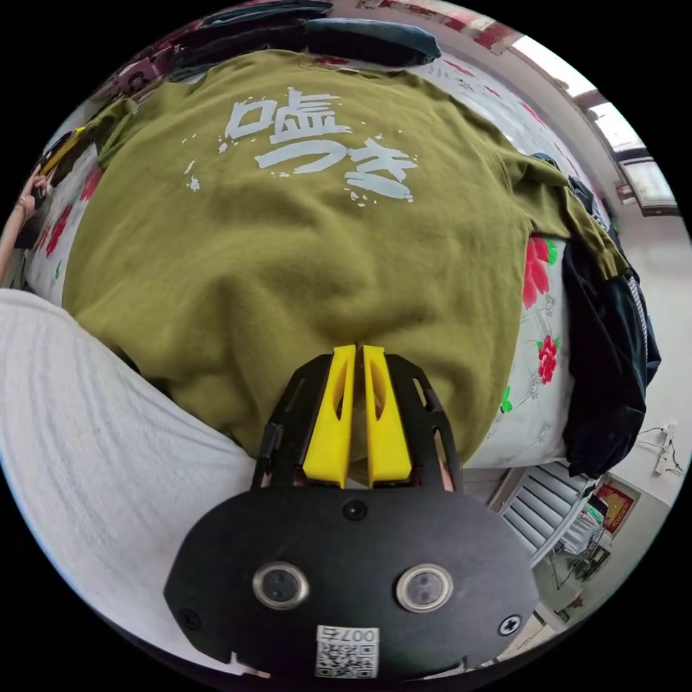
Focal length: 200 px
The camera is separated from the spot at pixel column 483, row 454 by 9.4 inches.
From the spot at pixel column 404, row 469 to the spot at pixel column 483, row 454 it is 11.1 inches.
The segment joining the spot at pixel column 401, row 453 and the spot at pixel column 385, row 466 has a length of 0.3 inches.
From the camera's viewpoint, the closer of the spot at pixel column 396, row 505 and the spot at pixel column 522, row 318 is the spot at pixel column 396, row 505.
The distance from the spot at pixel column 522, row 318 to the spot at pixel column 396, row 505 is 12.7 inches.
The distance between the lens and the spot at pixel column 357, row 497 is 1.8 inches.
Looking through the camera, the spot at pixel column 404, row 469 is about 2.3 inches away.
